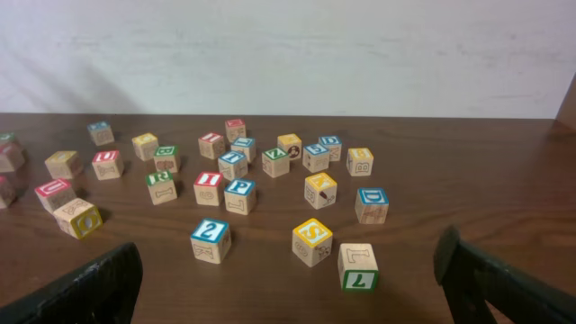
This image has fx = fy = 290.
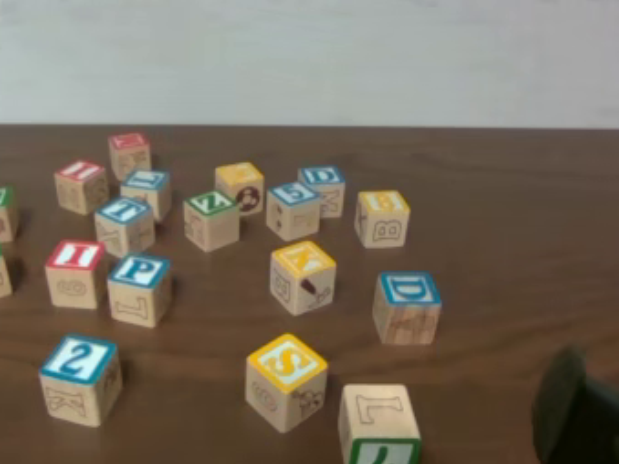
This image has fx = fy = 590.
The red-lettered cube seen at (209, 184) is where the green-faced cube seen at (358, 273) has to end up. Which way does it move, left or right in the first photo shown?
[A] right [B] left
B
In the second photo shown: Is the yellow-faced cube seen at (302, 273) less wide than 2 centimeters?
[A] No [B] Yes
A
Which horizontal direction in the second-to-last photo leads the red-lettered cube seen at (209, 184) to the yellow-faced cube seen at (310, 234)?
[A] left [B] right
B
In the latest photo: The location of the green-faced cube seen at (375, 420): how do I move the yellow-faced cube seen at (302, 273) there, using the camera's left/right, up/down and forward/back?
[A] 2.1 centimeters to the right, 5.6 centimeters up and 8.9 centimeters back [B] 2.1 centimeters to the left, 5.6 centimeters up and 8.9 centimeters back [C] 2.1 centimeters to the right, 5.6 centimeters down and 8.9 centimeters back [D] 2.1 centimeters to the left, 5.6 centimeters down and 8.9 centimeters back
C
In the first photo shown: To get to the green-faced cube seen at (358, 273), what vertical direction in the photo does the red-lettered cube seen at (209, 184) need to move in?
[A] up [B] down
B
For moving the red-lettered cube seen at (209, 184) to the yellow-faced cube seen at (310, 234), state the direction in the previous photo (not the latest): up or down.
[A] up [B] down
B
